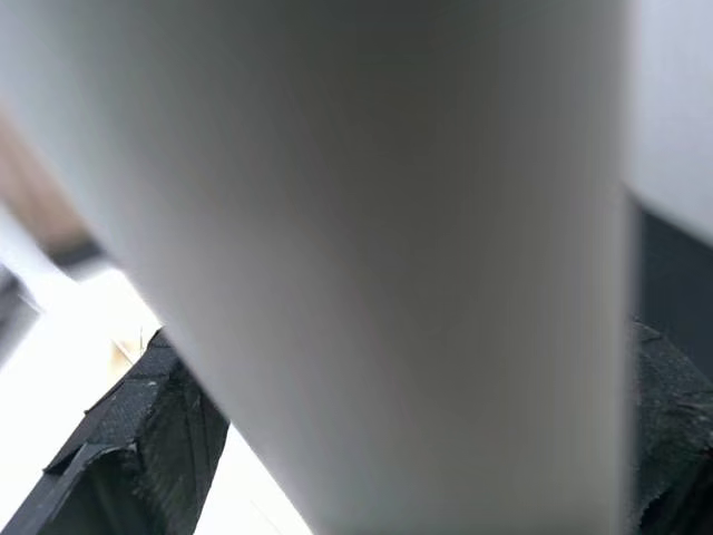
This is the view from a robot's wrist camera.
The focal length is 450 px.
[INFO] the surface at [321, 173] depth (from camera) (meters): 0.035
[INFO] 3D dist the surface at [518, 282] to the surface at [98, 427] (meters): 0.053
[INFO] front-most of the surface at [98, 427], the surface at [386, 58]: surface at [386, 58]
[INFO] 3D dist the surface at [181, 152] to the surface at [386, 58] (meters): 0.019
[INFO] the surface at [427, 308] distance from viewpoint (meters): 0.039
